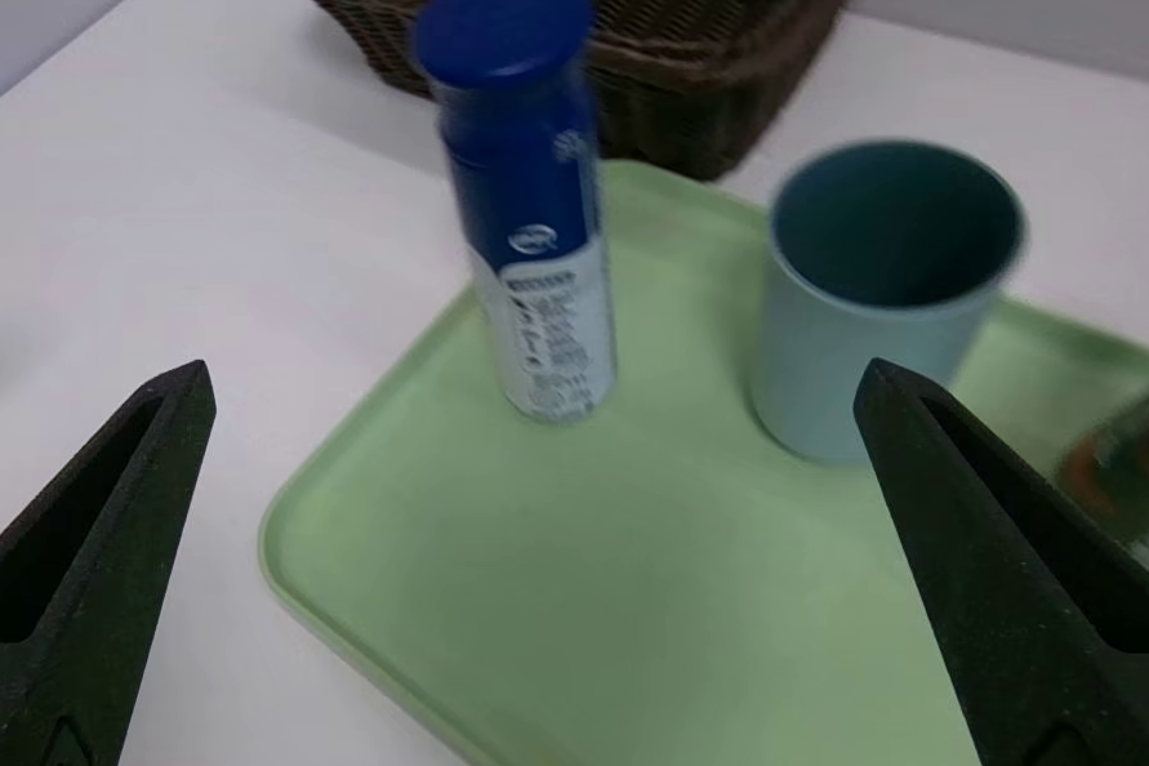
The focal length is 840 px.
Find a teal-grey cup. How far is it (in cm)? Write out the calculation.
Location: (896, 219)
Edges: (781, 443), (939, 147)
Size in the image = sqrt((939 - 781)**2 + (443 - 147)**2) = 336 px
True size ~ 11.4 cm
Distance = focal length * true size / size in the image = 840 * 11.4 / 336 = 28.5 cm
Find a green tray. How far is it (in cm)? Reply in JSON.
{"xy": [610, 587], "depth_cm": 31.7}
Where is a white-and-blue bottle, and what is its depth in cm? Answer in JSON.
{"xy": [500, 32], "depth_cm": 21.8}
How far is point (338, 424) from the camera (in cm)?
38.4
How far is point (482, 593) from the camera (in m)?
0.33
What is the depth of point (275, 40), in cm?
55.7
